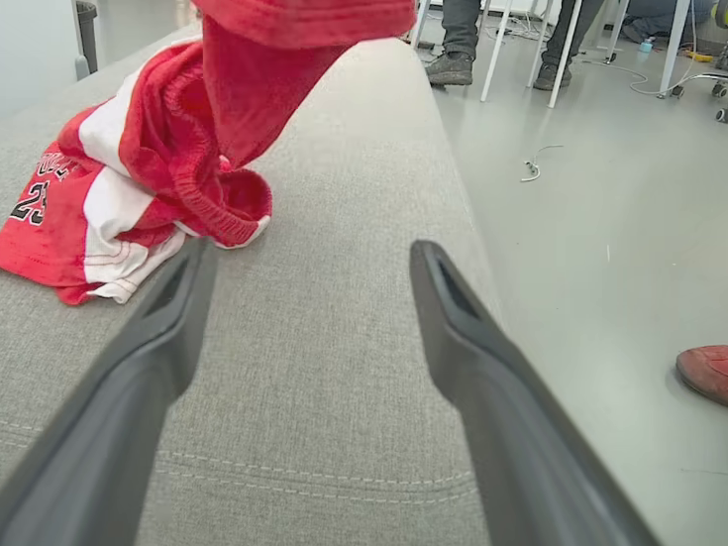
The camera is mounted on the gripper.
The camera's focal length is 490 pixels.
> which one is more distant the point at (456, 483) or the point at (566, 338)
point at (566, 338)
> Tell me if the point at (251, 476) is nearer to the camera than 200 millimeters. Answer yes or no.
No.
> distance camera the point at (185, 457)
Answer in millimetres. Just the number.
237
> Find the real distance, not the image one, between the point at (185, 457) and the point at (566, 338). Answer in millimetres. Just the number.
771
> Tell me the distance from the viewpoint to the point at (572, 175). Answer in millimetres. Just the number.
1424
